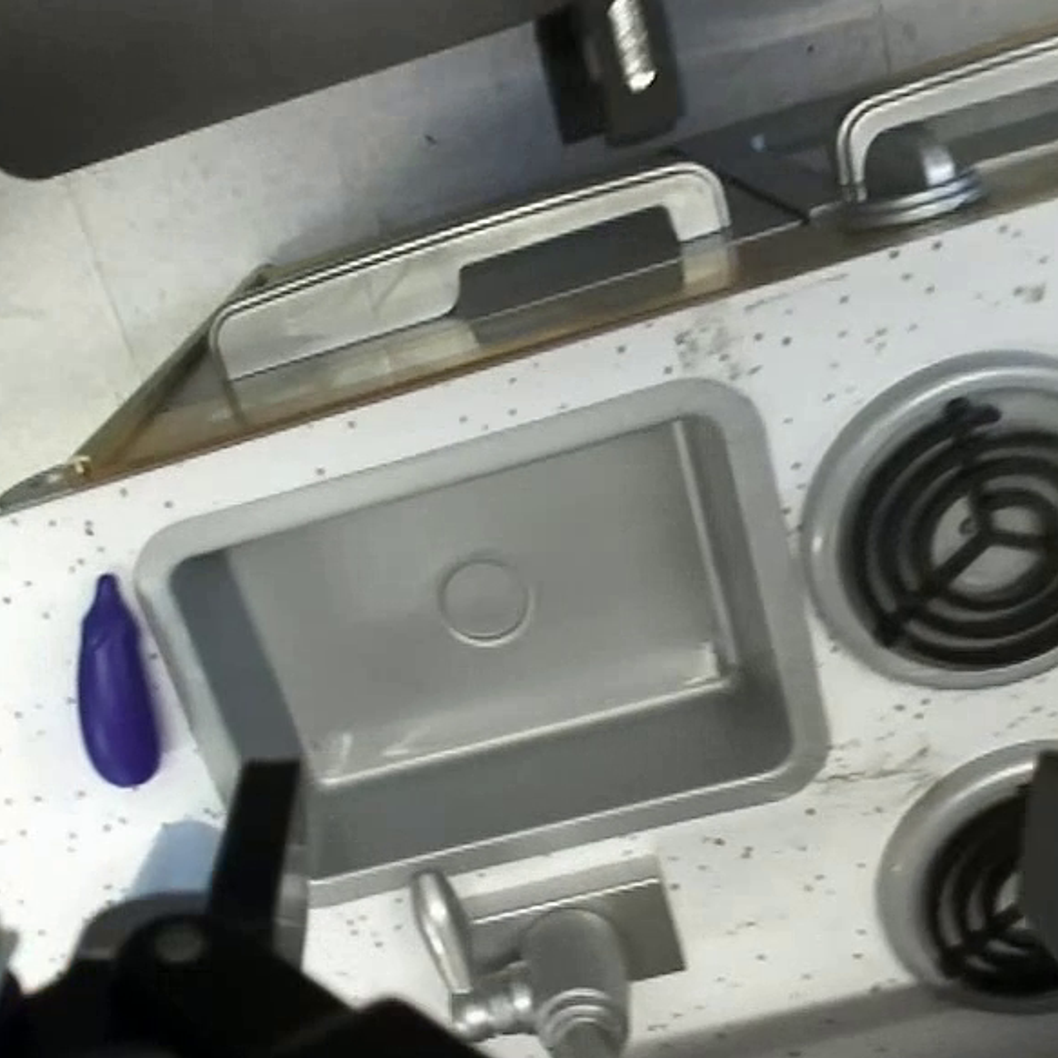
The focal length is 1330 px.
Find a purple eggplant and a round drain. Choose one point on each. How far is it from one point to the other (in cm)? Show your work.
Purple eggplant: pixel (109, 677), depth: about 51.1 cm
Round drain: pixel (481, 596), depth: about 59.4 cm
Difference in the image plane: about 14.9 cm
Depth difference = 59.4 - 51.1 = 8.3 cm
Total distance = sqrt(difference in the image plane^2 + depth difference^2) = sqrt(14.9^2 + 8.3^2) = 17.1 cm
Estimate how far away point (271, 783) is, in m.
0.147
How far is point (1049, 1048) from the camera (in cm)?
60.0
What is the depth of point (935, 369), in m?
0.478
